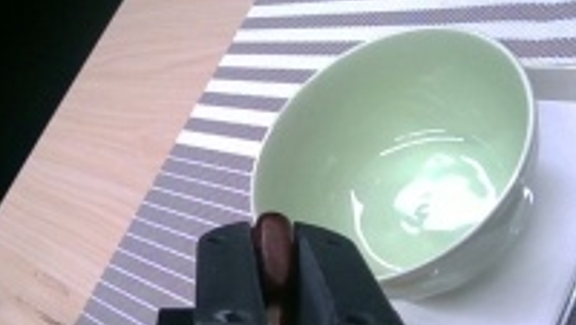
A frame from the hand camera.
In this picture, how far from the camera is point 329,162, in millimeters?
319 mm

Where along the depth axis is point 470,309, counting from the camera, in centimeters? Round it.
28 cm

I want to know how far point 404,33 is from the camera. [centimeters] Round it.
29 cm

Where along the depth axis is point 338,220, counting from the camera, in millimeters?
317 mm

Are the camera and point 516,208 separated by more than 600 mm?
no

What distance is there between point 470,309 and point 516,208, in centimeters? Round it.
6 cm

